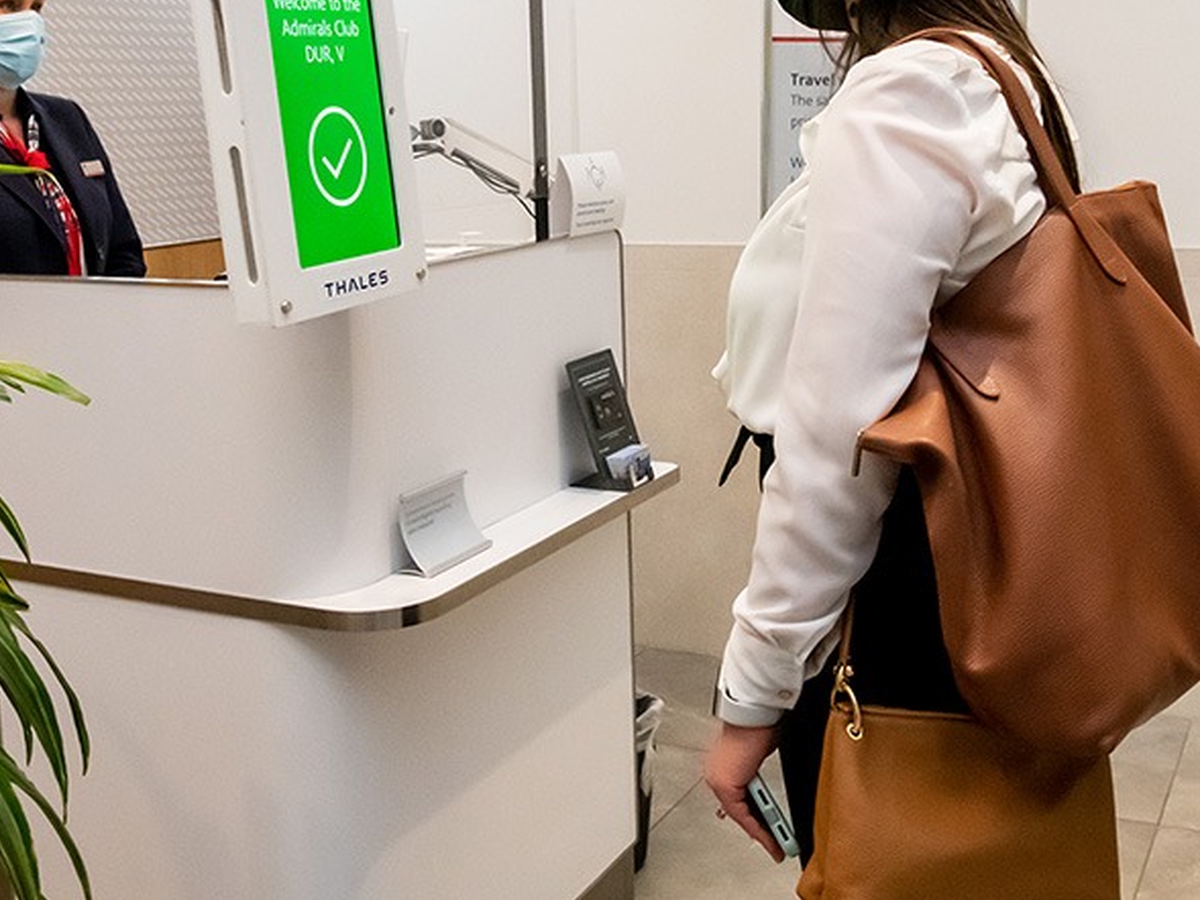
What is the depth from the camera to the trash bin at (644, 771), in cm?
296.3
